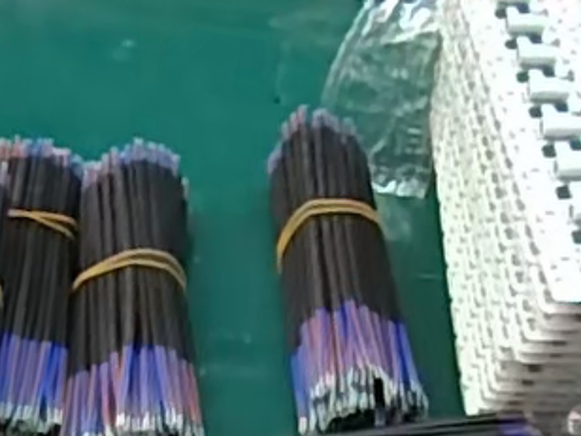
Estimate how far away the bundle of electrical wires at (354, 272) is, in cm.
43.5
